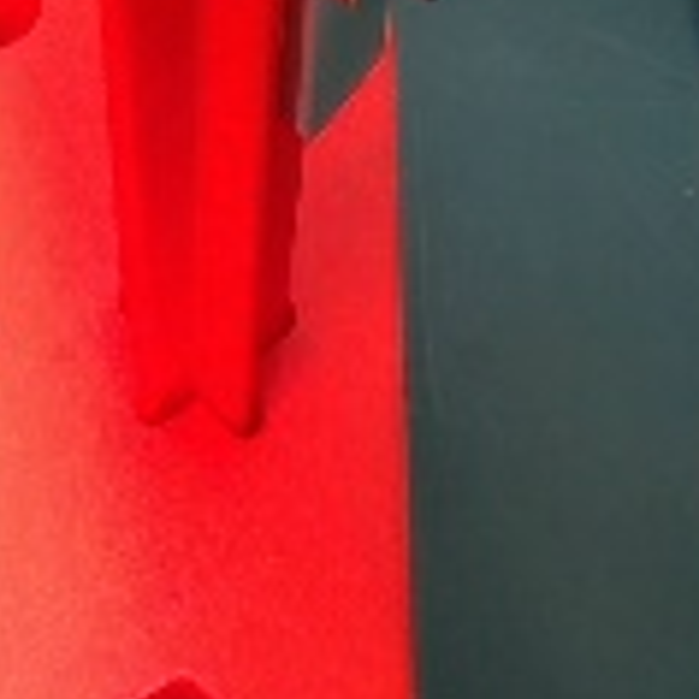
Distance of the point at 62,97 from the lens? Reply in plain English. -> Looking through the camera, the point at 62,97 is about 21.4 centimetres away.
How far is the point at 607,518 from where the picture was taken? Reply in plain English. -> The z-distance from the camera to the point at 607,518 is 25.3 centimetres.
What's the difference between how far the point at 423,559 is and how far the point at 358,62 is from the camera? Reply in plain English. -> The additional distance from the camera to the point at 423,559, beyond the point at 358,62, is 10.9 centimetres.
